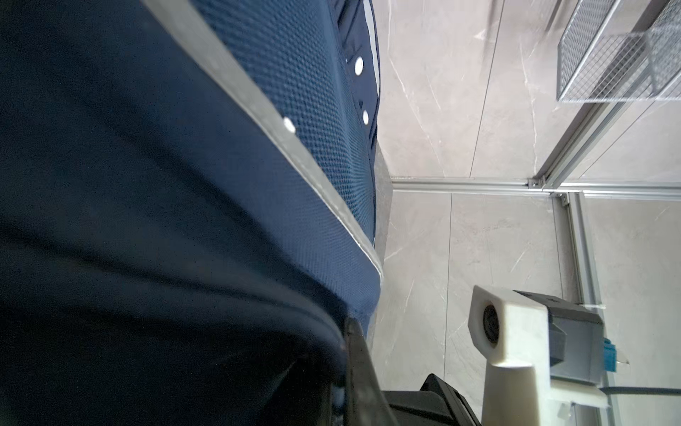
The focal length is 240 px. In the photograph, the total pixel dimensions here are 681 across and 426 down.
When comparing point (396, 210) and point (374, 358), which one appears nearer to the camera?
point (374, 358)

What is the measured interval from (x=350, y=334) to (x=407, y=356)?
68.0 cm

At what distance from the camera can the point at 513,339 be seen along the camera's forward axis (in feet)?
0.356

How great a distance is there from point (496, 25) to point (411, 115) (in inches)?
8.31

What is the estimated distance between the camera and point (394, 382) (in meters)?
0.632

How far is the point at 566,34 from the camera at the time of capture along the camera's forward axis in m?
0.306

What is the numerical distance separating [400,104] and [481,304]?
0.462m

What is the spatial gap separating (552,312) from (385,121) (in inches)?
20.44

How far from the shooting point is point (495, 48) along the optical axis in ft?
1.234

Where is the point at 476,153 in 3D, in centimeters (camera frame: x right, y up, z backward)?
(35.5, 11.9, -61.3)

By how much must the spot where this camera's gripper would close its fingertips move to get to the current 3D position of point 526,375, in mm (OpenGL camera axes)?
(86, -22, -14)

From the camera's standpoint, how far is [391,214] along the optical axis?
802 millimetres

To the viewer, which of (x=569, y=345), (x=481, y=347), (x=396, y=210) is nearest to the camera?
(x=569, y=345)

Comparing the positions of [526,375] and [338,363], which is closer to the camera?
[338,363]

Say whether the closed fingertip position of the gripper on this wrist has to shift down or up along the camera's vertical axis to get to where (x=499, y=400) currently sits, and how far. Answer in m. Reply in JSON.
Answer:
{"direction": "down", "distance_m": 0.043}

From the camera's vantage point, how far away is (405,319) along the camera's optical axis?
2.219ft

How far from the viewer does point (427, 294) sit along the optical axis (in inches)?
26.75

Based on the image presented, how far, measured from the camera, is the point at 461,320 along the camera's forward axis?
2.067ft

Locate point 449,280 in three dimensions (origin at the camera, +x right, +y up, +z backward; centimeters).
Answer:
(31.3, -20.5, -67.2)

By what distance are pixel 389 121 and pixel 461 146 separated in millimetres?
197

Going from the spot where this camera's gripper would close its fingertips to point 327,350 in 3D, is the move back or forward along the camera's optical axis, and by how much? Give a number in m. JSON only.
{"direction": "back", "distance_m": 0.019}

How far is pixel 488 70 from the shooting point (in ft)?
1.344

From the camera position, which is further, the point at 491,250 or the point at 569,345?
the point at 491,250

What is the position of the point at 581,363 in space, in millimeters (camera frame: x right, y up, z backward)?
(107, -66, -105)

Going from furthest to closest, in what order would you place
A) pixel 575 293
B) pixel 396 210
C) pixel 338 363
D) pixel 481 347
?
1. pixel 396 210
2. pixel 575 293
3. pixel 481 347
4. pixel 338 363

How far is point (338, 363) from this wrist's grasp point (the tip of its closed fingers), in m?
0.022

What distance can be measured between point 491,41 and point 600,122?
0.256 m
